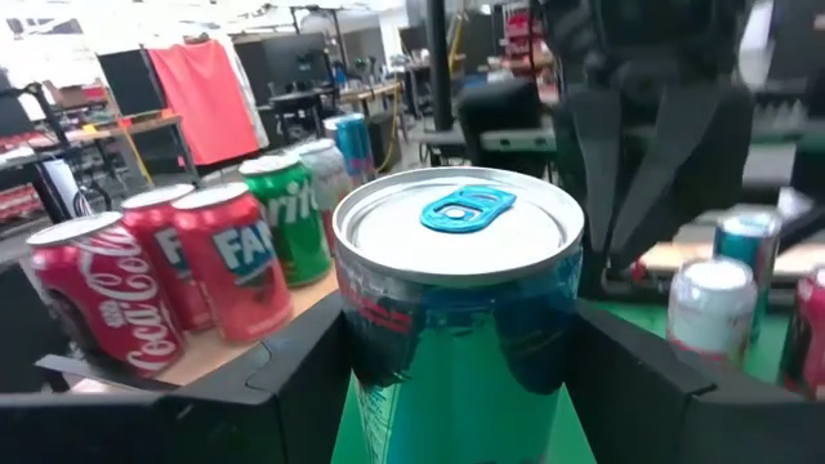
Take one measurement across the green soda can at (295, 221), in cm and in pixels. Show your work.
Real span ≈ 12.7 cm
Endpoints: (268, 156), (319, 277)
Span in the image = √((319 − 268)² + (277 − 156)²) = 131 px
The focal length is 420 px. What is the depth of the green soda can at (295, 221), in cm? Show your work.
Depth = focal length × real span ÷ span in the image = 420 × 12.7 ÷ 131 = 40.7 cm
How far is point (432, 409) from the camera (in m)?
0.077
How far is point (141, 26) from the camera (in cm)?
456.3
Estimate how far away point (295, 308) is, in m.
0.382
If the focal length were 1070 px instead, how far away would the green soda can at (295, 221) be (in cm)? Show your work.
Depth = focal length × real span ÷ span in the image = 1070 × 12.7 ÷ 131 = 103.7 cm
